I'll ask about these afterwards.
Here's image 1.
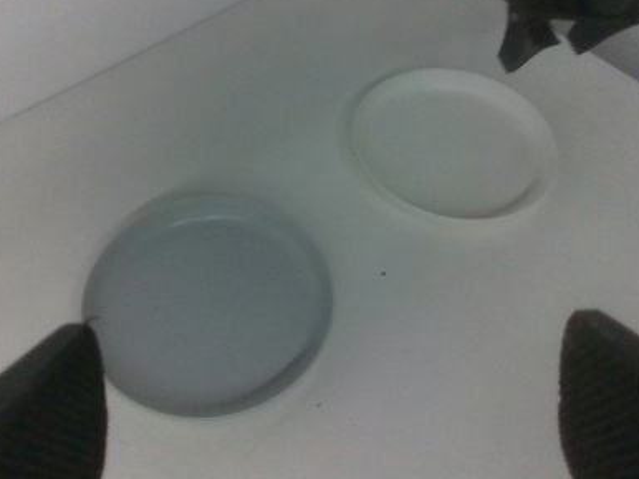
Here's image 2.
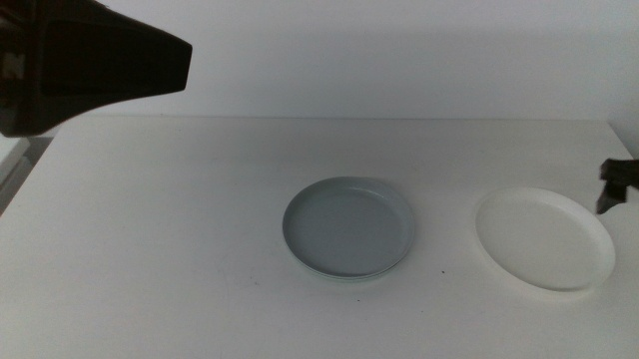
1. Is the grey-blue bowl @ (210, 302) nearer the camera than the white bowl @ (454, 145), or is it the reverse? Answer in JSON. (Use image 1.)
{"result": "grey-blue bowl"}
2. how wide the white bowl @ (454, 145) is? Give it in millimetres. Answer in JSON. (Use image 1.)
{"result_mm": 188}
